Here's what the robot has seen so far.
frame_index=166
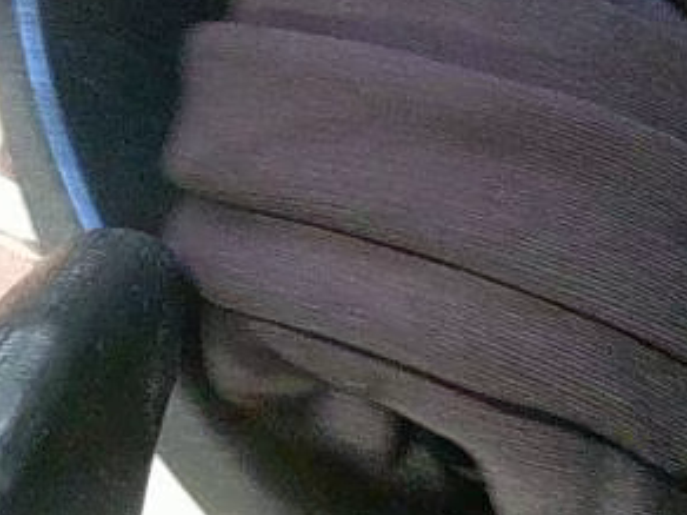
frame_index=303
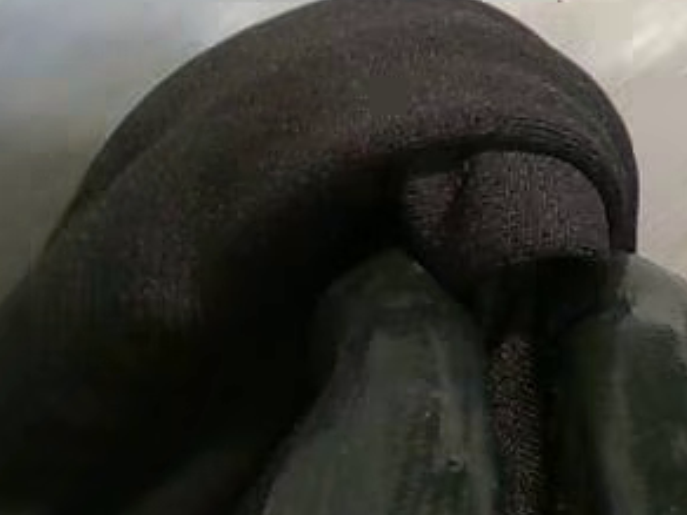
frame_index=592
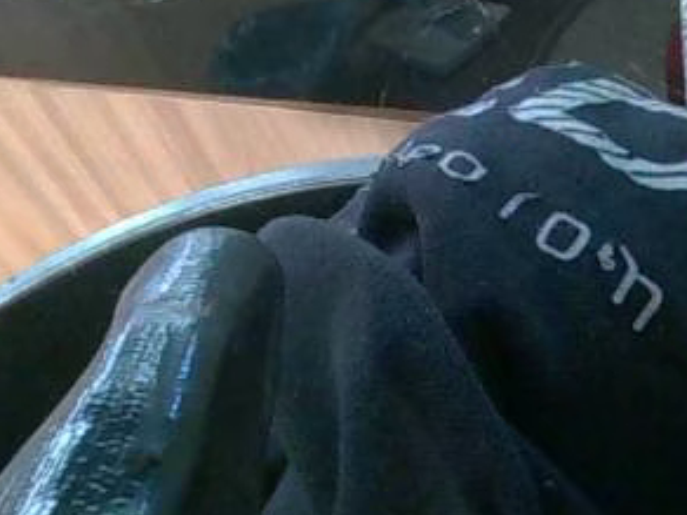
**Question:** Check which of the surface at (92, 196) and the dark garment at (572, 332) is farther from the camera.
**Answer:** The surface at (92, 196)

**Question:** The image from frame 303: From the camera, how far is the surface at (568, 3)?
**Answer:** Approx. 193 millimetres

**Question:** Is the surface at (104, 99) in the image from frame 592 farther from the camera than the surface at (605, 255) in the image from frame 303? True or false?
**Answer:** True

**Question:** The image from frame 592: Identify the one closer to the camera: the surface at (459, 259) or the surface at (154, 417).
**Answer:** The surface at (154, 417)

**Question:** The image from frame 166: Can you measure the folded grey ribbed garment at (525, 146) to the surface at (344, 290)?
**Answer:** Approx. 23 millimetres

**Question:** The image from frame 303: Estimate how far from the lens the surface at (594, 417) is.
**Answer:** Approx. 71 millimetres

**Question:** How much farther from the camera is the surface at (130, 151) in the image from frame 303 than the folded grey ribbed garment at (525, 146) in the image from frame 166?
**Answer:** 24 millimetres

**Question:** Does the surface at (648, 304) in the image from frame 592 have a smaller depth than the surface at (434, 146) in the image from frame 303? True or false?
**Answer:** False

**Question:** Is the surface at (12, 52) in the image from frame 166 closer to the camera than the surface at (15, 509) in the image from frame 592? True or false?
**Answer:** False

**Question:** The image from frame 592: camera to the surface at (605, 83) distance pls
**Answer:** Approx. 168 millimetres

